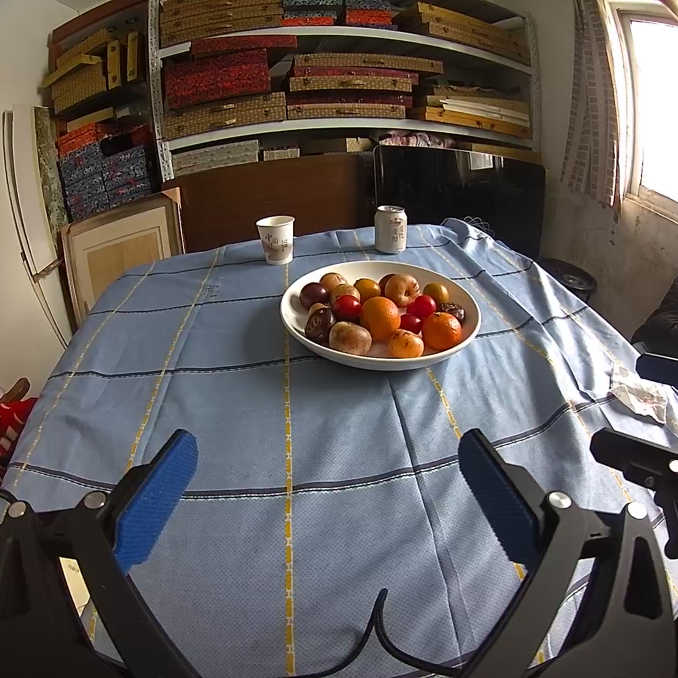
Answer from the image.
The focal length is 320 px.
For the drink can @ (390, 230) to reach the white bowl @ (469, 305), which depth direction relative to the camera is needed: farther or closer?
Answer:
Closer
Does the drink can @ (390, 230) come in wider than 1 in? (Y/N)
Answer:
Y
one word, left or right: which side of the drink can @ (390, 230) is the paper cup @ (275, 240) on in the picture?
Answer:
Left
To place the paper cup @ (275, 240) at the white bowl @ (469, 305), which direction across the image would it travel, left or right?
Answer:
Right
